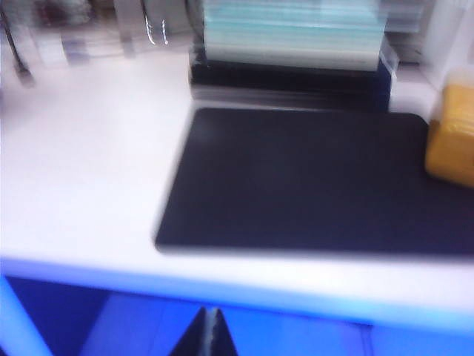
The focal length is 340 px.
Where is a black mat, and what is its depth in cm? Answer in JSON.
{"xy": [296, 181], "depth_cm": 34.6}
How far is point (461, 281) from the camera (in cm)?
25.5
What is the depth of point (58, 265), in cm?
26.2
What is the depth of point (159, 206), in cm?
31.4
